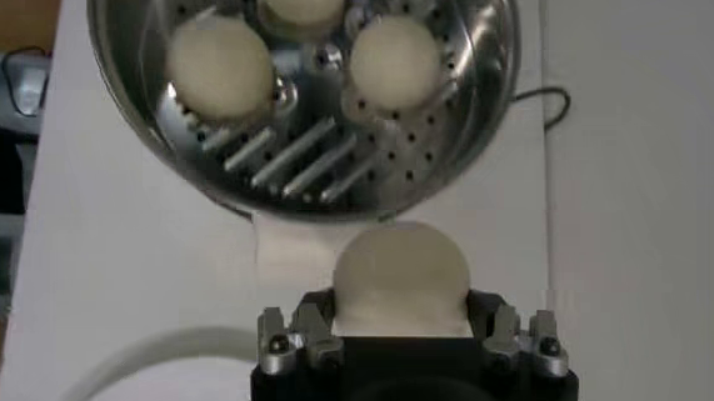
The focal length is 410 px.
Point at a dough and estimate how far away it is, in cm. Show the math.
Position in the image: (219, 68)
Endpoints: (169, 79), (269, 56)
Apparent size = √((269 − 169)² + (79 − 56)²) = 103 px
Real size ≈ 7.5 cm
Distance = focal length × real size / apparent size = 410 × 7.5 / 103 = 29.9 cm
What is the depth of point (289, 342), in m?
0.153
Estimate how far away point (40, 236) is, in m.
0.424
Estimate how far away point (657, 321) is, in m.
0.367
